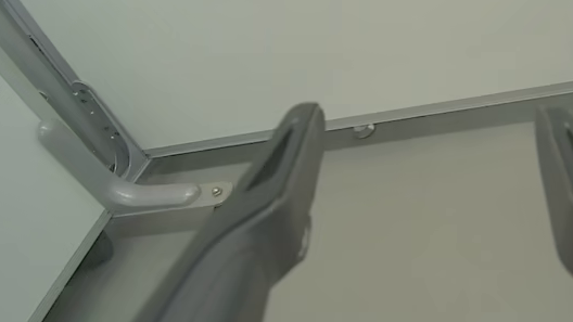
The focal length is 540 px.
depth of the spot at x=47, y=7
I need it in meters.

approx. 0.840 m

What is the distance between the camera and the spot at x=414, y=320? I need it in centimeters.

approx. 63.5 cm

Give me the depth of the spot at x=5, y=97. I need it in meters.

approx. 0.789 m

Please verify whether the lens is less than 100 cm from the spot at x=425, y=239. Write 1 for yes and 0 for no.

1

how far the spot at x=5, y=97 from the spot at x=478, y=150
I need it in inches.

approx. 25.8 in

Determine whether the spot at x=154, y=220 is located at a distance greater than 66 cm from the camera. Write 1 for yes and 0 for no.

1

